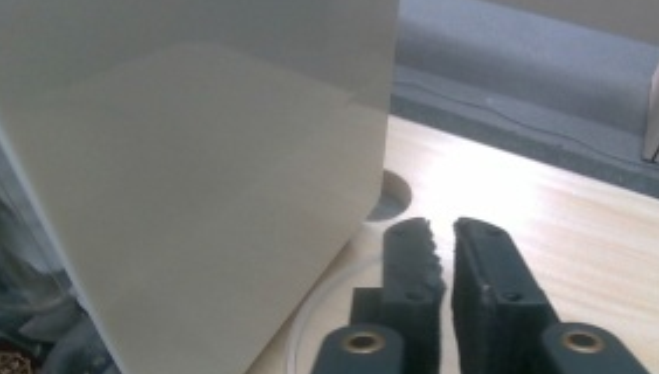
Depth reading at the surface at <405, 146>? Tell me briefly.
The camera is 0.341 metres from the surface at <405, 146>.

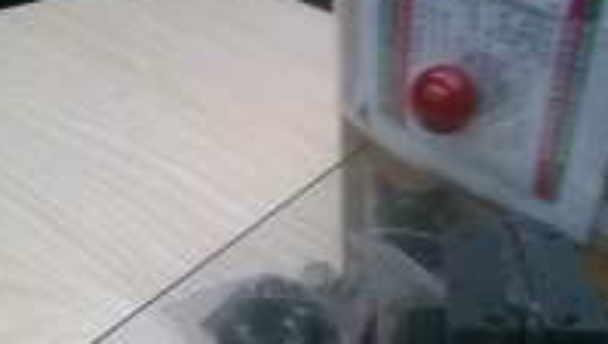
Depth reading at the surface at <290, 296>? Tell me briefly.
The camera is 0.218 metres from the surface at <290, 296>.

